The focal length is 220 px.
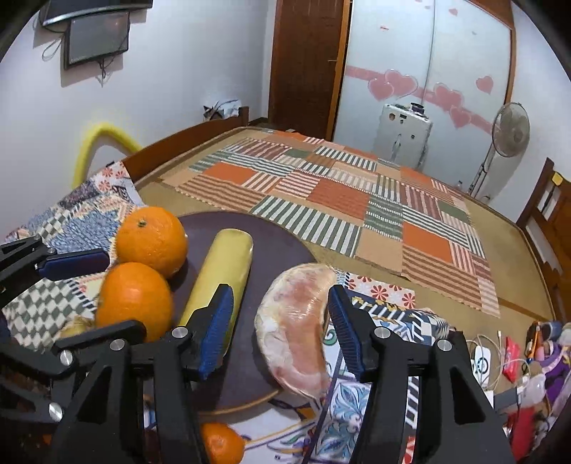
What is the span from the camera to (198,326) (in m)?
0.08

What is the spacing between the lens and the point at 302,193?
0.67 meters

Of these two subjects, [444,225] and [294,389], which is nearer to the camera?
[294,389]

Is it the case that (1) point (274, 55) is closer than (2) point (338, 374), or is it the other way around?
(2) point (338, 374)

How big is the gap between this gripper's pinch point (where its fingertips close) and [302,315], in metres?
0.02

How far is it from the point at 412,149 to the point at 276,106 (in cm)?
180.9

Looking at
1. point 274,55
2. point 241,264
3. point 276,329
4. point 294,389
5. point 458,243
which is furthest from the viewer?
point 274,55

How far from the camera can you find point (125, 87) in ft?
2.81

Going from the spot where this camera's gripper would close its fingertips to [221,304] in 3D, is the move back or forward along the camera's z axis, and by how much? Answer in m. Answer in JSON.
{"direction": "back", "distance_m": 0.029}

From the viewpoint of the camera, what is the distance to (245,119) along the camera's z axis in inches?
46.56

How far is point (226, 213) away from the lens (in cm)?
23.4

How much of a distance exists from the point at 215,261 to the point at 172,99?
1.68 m

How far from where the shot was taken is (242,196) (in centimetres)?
63.7

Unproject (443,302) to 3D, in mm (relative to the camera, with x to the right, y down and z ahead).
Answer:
(388, 154, 397)

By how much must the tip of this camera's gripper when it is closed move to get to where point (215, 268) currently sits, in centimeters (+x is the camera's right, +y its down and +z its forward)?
(-4.6, -1.4, 2.4)

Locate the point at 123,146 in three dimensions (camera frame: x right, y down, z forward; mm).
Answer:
(-973, -571, 1048)

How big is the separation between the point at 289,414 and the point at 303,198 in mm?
591

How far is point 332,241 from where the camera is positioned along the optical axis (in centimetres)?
52.3

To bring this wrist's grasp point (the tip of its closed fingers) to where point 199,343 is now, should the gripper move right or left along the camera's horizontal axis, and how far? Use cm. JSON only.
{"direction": "left", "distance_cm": 3.1}

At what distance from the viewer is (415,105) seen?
116.9 centimetres

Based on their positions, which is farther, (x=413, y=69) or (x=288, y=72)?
(x=288, y=72)

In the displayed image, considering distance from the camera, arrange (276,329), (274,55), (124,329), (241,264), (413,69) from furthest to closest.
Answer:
(274,55) > (413,69) > (241,264) > (276,329) > (124,329)

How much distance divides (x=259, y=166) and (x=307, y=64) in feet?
6.73

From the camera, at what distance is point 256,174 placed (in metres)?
0.75

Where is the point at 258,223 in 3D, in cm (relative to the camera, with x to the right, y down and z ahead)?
(-2.1, -1.4, 22.6)

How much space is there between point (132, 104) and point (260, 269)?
1471 millimetres
